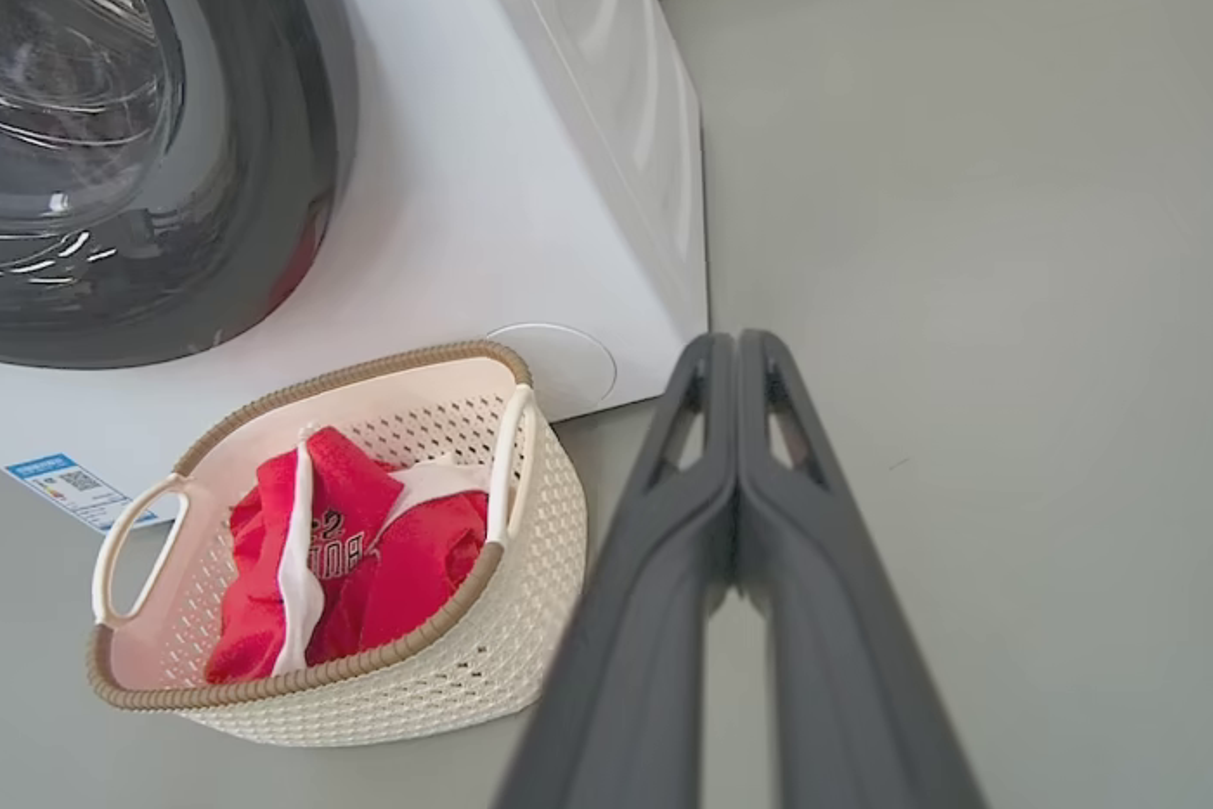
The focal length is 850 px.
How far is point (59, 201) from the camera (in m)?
0.565
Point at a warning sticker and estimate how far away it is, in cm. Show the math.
Pixel: (51, 473)
Opposite edges: (33, 461), (115, 515)
Span in the image = sqrt((115 - 33)**2 + (515 - 461)**2) = 98 px
Real span ~ 8.4 cm
Depth = focal length * real span / span in the image = 850 * 8.4 / 98 = 72.9 cm
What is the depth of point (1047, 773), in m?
0.437
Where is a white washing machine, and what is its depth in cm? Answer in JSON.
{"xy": [4, 174], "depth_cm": 57.1}
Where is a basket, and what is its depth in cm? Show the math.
Pixel: (420, 404)
Opposite edges: (292, 387), (371, 742)
Span in the image = sqrt((371 - 292)**2 + (742 - 387)**2) = 364 px
Real span ~ 26.4 cm
Depth = focal length * real span / span in the image = 850 * 26.4 / 364 = 61.6 cm
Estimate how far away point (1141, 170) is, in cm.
71.8
